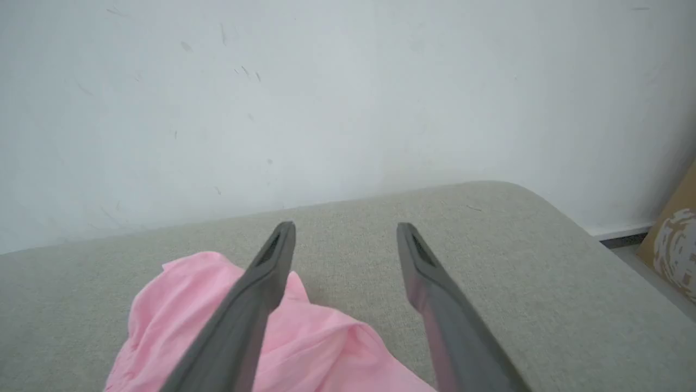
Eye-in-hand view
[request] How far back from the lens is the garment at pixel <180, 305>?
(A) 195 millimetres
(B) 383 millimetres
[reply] A
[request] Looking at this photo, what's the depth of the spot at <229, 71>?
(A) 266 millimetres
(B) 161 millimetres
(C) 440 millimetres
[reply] C
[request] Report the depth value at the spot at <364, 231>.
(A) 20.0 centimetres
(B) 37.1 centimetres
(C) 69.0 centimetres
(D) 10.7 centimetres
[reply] B
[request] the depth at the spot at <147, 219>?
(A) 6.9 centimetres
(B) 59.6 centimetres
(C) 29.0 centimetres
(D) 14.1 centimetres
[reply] B
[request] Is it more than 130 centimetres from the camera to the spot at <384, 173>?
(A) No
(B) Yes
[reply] A
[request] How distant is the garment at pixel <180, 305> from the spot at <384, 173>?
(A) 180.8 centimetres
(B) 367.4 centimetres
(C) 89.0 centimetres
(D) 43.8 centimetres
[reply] D
